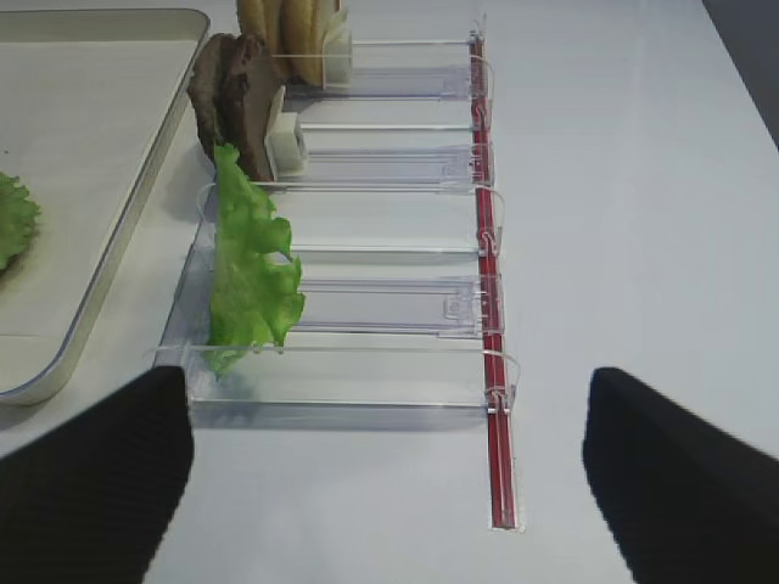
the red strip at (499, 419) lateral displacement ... 0.055 m to the right
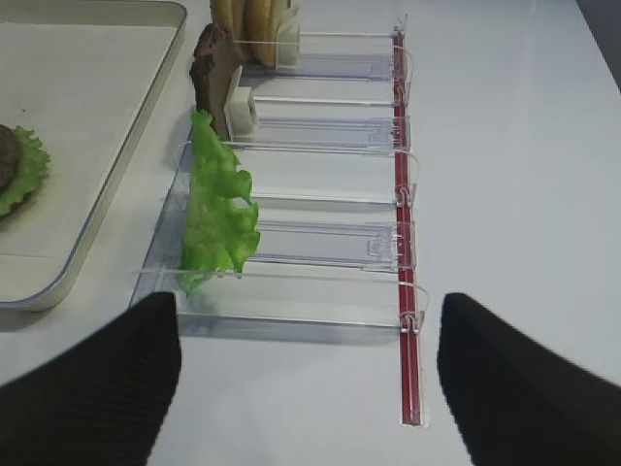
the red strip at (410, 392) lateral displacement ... 0.059 m to the right
